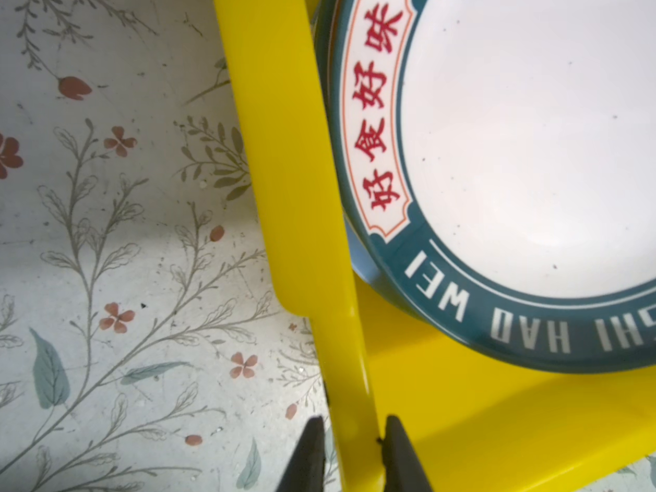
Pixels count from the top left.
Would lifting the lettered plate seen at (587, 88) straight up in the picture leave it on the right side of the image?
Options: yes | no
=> yes
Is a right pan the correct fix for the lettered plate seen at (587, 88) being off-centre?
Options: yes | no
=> yes
